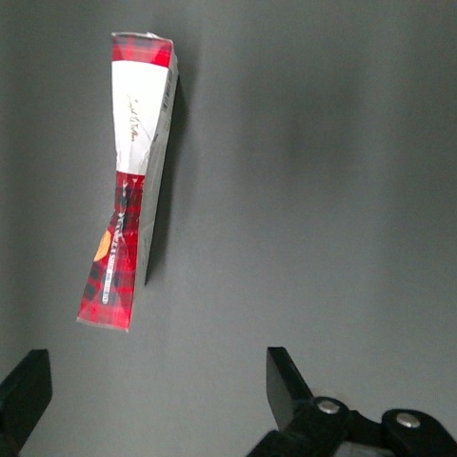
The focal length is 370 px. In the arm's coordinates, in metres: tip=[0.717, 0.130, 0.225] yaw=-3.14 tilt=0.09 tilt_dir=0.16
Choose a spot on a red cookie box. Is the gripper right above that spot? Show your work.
Red cookie box: at (132, 181)
Going straight down, the gripper lands at: (187, 248)
Error right in the image ≈ -0.031 m
Error up in the image ≈ 0.071 m
Image right, in the arm's axes = (cos(yaw), sin(yaw)) = (cos(-3.14), sin(-3.14)) = (-1.000, -0.002)
Image up, in the arm's axes = (-sin(yaw), cos(yaw)) = (0.002, -1.000)
Move = error right * image right + error up * image up = -0.031 * (-1.000, -0.002) + 0.071 * (0.002, -1.000) = (0.031, -0.071) m
New position = tip + move = (0.717, 0.130) + (0.031, -0.071) = (0.748, 0.059) m
Length of the move = sqrt(0.031^2 + (-0.071)^2) = 0.077 m
Lined up (within 0.02 m)? 0.077 >= 0.02, so no
